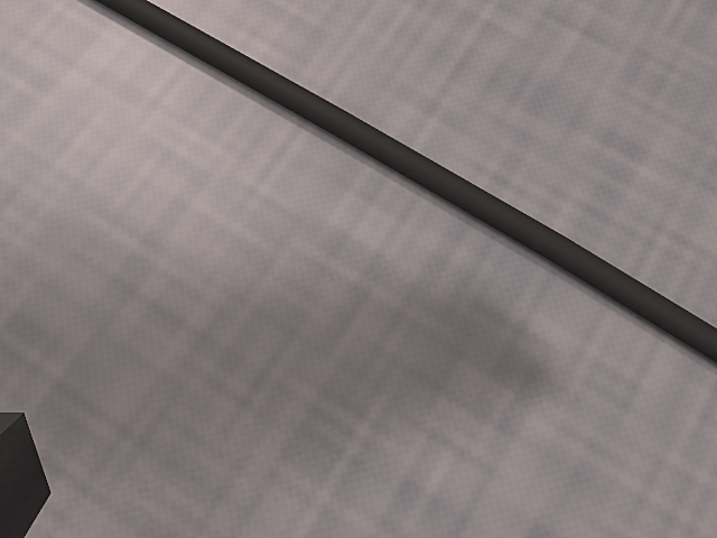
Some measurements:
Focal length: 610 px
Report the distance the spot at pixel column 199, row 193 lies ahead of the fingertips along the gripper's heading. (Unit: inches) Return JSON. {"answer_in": 2.0}
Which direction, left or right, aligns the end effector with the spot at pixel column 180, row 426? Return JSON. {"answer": "left"}
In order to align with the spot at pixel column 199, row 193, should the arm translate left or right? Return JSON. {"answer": "left"}
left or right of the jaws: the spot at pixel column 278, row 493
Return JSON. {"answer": "left"}
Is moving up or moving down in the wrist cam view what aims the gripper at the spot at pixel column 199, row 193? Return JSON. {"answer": "up"}
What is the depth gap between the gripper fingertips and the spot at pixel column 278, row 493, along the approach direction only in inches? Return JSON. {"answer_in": 0.5}
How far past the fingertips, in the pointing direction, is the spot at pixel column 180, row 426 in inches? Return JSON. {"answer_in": 0.8}
